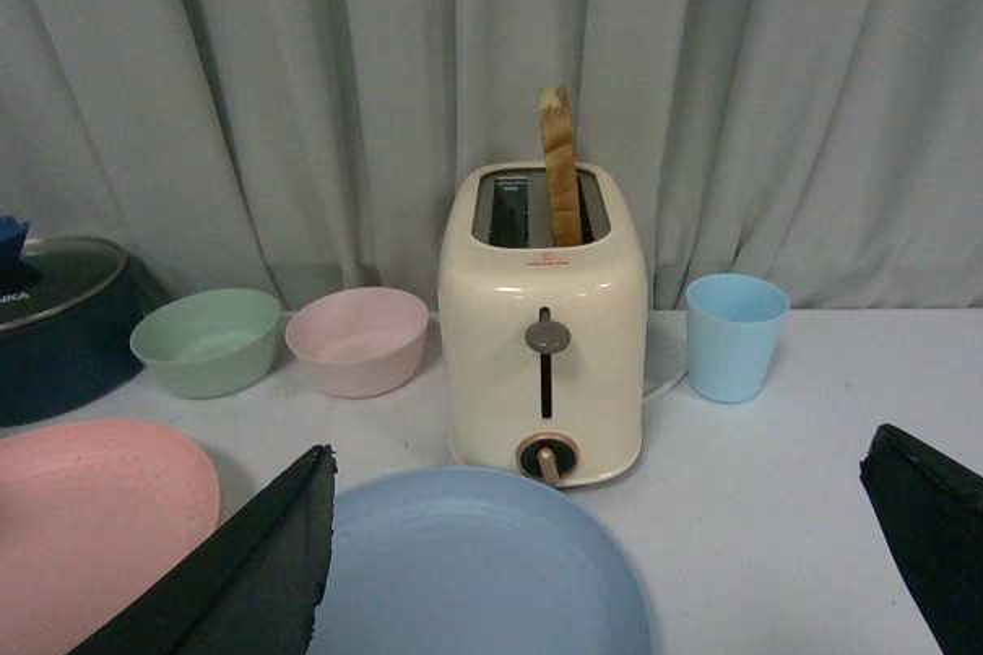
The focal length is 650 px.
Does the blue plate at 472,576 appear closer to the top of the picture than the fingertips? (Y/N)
N.
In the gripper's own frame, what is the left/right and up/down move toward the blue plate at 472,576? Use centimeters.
Left: 3.7 centimeters, then down: 25.4 centimeters.
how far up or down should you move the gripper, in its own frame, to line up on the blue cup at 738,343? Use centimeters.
Down: 19.2 centimeters.
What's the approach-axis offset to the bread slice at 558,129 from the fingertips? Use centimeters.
Approx. 32.6 centimeters.
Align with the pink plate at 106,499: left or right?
Left.
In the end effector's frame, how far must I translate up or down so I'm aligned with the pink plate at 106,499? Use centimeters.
Down: 25.9 centimeters.
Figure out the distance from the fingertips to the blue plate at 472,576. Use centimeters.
Approx. 30.7 centimeters.
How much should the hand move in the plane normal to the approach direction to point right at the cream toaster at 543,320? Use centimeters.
Right: 0.3 centimeters, then down: 11.4 centimeters.
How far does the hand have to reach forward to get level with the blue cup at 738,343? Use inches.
Approx. 12.6 inches.
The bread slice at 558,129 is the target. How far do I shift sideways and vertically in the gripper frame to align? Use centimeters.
Right: 1.4 centimeters, then down: 3.7 centimeters.
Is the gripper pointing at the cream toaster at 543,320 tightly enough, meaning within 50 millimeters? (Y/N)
N.
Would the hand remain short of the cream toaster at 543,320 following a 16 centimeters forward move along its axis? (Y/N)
Y.
